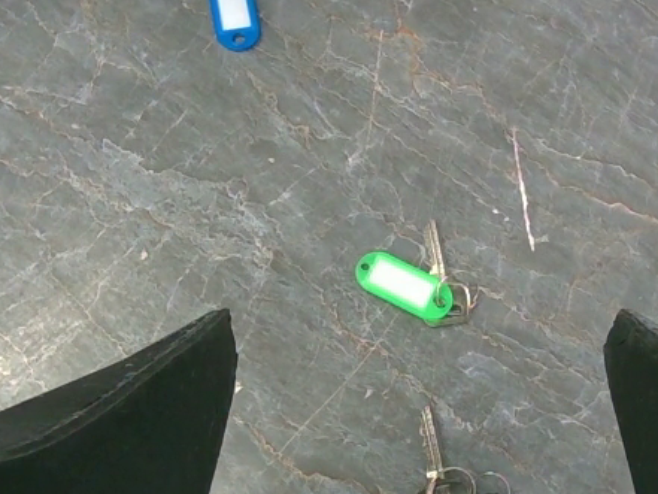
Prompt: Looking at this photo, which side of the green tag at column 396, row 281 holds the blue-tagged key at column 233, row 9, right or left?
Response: left

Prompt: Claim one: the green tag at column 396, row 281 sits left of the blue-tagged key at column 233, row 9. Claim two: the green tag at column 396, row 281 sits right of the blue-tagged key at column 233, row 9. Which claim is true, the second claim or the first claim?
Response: the second claim

